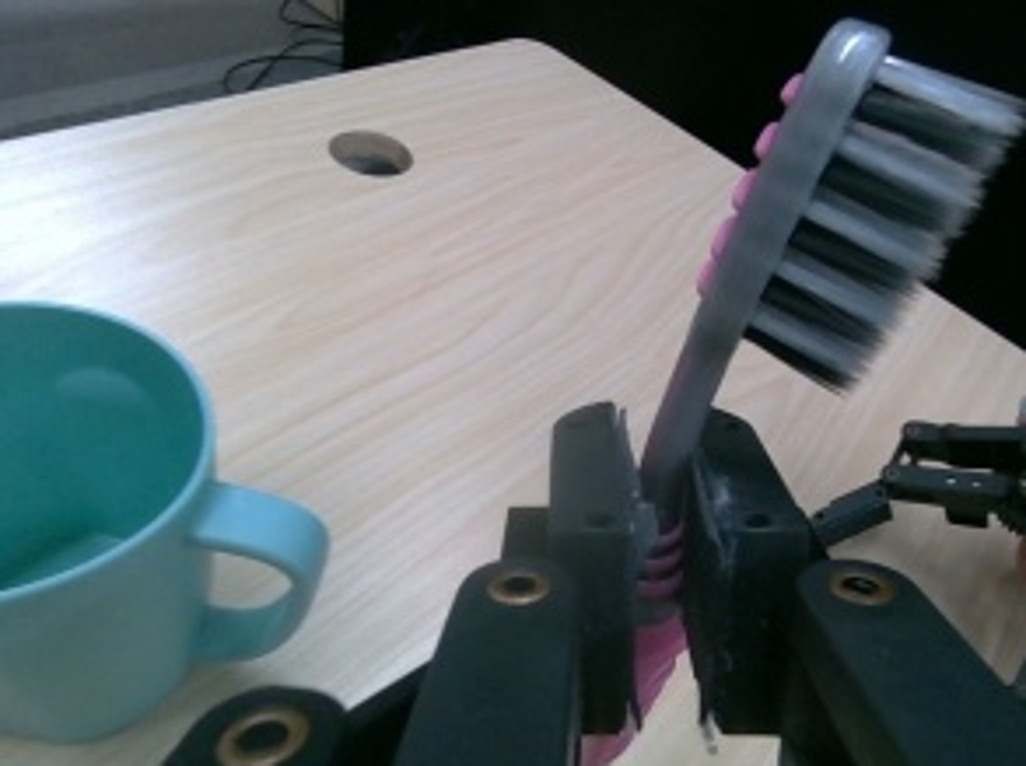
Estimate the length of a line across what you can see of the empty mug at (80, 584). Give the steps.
Physical span ≈ 11.7 cm
Edges: (80, 313), (80, 739)
Apparent span = 739 - 313 = 426 px
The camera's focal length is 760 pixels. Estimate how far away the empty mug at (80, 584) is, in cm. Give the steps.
Depth = focal length · physical span / apparent span = 760 · 11.7 / 426 = 20.9 cm
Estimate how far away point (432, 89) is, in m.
0.527
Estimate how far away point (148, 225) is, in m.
0.360
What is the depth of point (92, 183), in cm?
36.8
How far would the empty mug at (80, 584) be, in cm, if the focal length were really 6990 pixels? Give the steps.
Depth = focal length · physical span / apparent span = 6990 · 11.7 / 426 = 192.0 cm
